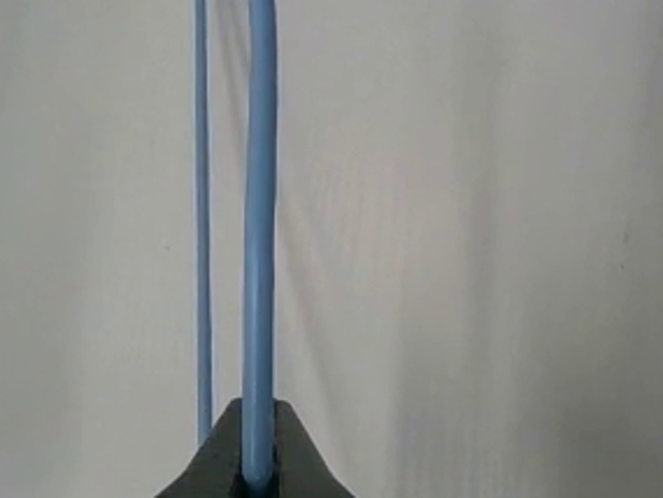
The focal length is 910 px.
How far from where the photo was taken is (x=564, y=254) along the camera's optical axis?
0.215m

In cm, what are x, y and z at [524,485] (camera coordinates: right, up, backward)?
(4.4, -5.4, -20.7)

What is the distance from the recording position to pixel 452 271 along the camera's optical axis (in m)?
0.230

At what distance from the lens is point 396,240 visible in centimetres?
24.0

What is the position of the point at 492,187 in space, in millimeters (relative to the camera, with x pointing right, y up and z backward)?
(39, 15, -228)

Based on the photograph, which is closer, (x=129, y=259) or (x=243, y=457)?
(x=243, y=457)

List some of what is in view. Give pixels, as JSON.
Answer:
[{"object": "wire", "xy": [259, 91]}]

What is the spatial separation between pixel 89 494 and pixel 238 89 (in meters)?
0.137

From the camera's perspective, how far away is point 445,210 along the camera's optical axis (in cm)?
23.5

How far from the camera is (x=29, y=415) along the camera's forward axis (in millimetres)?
309

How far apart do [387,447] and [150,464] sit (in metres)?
0.084

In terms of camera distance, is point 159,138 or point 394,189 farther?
point 159,138

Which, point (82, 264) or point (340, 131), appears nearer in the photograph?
point (340, 131)

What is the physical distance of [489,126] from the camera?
9.16 inches

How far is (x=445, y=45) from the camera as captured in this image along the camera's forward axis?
0.245m

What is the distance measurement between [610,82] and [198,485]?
0.154 metres

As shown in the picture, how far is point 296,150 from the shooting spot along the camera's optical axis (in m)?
0.266

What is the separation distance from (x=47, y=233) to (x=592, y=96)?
0.196 meters
